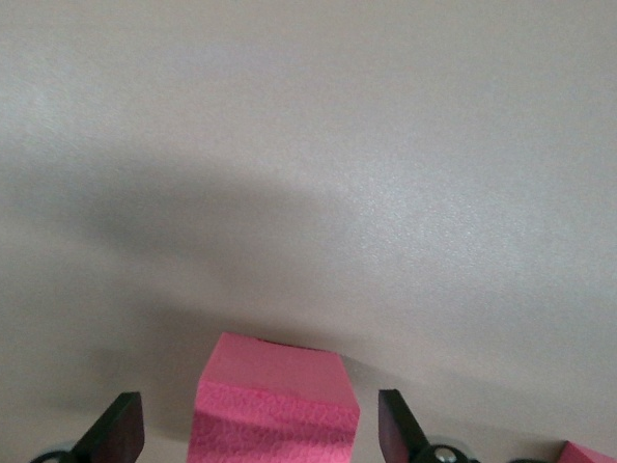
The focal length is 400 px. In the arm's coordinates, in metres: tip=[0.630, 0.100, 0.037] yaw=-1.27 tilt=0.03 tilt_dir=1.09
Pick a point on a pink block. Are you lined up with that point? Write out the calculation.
Pink block: pixel (277, 419)
Where the gripper would land: (261, 396)
Error right in the image ≈ 0.008 m
Error up in the image ≈ 0.001 m
Image right, in the arm's axes = (cos(yaw), sin(yaw)) = (cos(-1.27), sin(-1.27)) = (0.296, -0.955)
Image up, in the arm's axes = (-sin(yaw), cos(yaw)) = (0.955, 0.296)
Move = error right · image right + error up · image up = 0.008 · (0.296, -0.955) + 0.001 · (0.955, 0.296) = (0.003, -0.007) m
New position = tip + move = (0.630, 0.100) + (0.003, -0.007) = (0.633, 0.093) m
Distance to move = √(0.003² + (-0.007)²) = 0.008 m
Lined up (within 0.02 m)? 0.008 < 0.02, so yes
